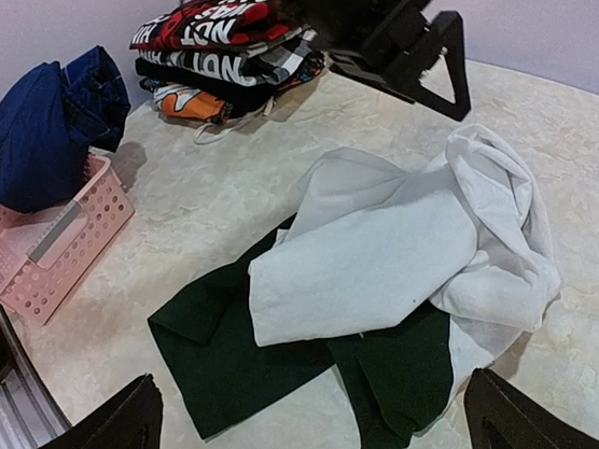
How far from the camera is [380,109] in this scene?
464 millimetres

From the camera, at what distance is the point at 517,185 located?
9.70 inches

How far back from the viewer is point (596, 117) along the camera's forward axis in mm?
375

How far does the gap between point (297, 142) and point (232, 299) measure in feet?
0.730

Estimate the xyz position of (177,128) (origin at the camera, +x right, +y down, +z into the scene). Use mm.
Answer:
(-192, -149, 542)

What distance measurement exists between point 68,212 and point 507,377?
17.12 inches

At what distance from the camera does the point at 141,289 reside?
35.8 cm

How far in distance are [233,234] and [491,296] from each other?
0.257m

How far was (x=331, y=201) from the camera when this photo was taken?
293 mm

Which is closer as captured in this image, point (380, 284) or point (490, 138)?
point (380, 284)

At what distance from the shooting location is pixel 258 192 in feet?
1.348

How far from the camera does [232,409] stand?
262 mm

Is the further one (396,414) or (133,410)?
(396,414)

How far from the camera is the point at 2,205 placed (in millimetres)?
454

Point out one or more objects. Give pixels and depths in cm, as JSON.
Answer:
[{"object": "top red garment", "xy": [222, 14], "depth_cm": 41.3}, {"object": "black garment", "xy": [206, 65], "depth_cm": 44.8}]

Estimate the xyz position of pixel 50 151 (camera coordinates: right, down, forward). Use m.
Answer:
(-0.304, -0.086, 0.371)

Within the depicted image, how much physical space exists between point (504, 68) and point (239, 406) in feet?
1.894

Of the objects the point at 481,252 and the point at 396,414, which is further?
the point at 481,252
